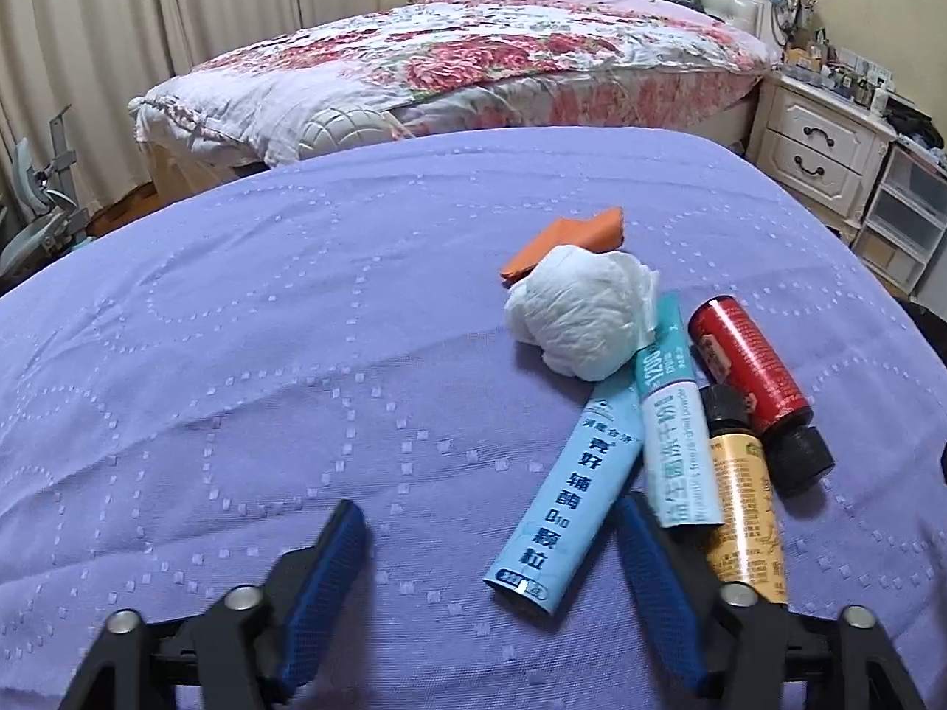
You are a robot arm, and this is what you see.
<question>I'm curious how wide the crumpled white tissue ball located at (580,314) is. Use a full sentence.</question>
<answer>To fit around the crumpled white tissue ball located at (580,314), the fingers should spread 4.2cm.</answer>
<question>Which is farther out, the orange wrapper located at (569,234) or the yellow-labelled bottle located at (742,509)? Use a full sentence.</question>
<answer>Ranking the orange wrapper located at (569,234) and the yellow-labelled bottle located at (742,509) by depth, the farther comes out as the orange wrapper.</answer>
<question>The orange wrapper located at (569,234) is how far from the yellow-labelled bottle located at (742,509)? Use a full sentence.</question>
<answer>Between the yellow-labelled bottle located at (742,509) and the orange wrapper located at (569,234), the distance is 12.6cm.</answer>
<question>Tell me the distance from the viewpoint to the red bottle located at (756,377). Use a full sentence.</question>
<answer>Seen from the camera, the red bottle located at (756,377) lies at a depth of 12.6cm.</answer>
